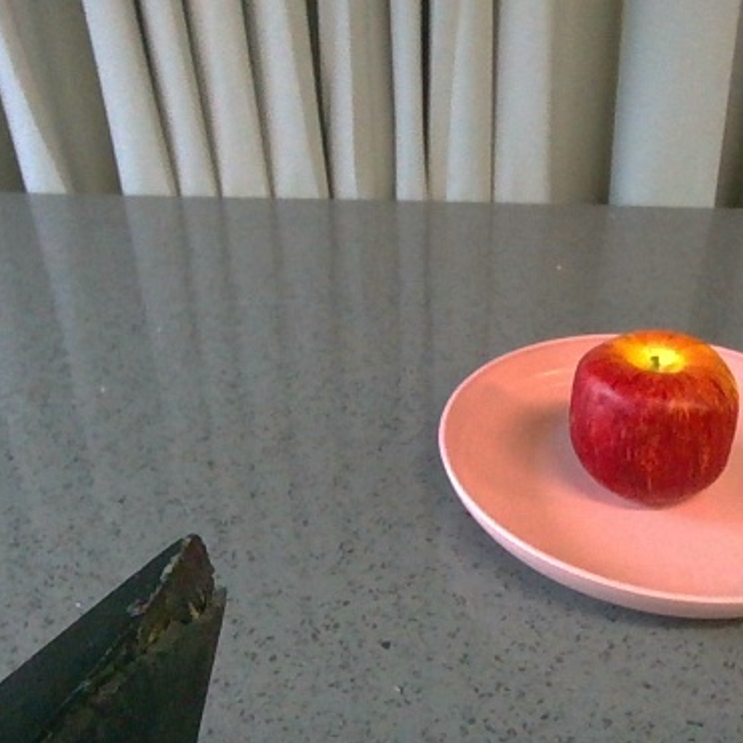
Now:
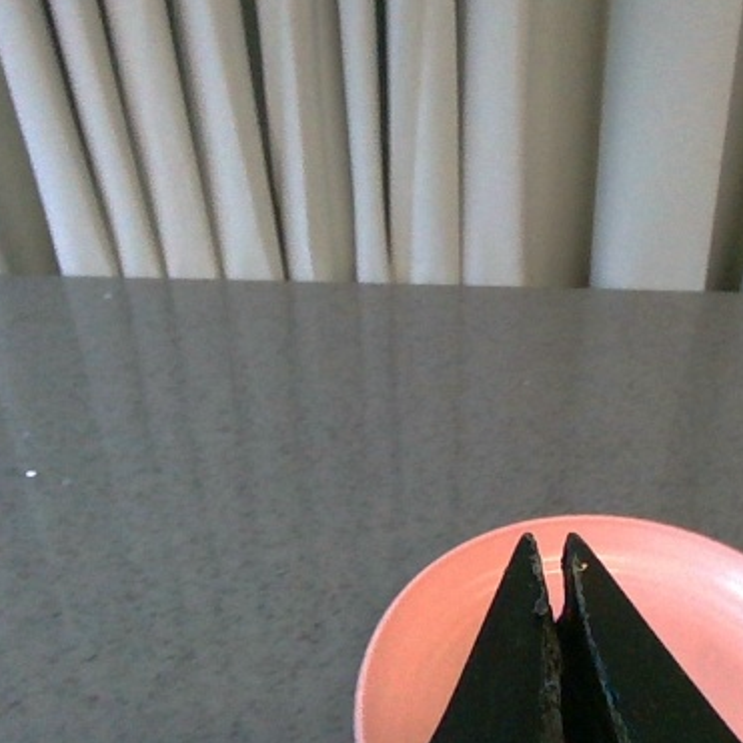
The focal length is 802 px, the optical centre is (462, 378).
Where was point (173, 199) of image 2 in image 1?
[231, 119]
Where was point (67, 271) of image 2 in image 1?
[128, 191]
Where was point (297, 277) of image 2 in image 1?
[341, 195]
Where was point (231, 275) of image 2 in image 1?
[280, 194]
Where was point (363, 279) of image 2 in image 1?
[402, 197]
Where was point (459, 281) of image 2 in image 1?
[490, 199]
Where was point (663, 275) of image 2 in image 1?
[677, 195]
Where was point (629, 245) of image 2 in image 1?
[647, 163]
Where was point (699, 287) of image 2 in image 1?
[710, 204]
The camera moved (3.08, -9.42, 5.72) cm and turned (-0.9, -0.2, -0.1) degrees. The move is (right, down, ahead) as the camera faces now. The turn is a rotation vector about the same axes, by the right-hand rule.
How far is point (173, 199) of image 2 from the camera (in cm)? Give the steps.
Match in image 1: (231, 119)
Lens distortion: small
Without the rotation = (231, 119) rotated by (0.9, 0.2, 0.1) degrees = (233, 105)
Shift in y = 105 - 199 = -94 px
Pixels from centre = 105 - 378 = -273 px
Depth = (focal length × move down - pixels from centre × move ahead) / shift = (802 × (-9.42) - (-273) × 5.72) / (-94) = (-7554.84 - (-1561.56)) / (-94) = -5993.28 / (-94) = 63.8 cm
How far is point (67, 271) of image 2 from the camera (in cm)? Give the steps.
Match in image 1: (128, 191)
Lens distortion: small
Without the rotation = (128, 191) rotated by (0.9, 0.2, 0.1) degrees = (130, 177)
Shift in y = 177 - 271 = -94 px
Pixels from centre = 177 - 378 = -201 px
Depth = (focal length × move down - pixels from centre × move ahead) / shift = (802 × (-9.42) - (-201) × 5.72) / (-94) = (-7554.84 - (-1149.72)) / (-94) = -6405.12 / (-94) = 68.1 cm
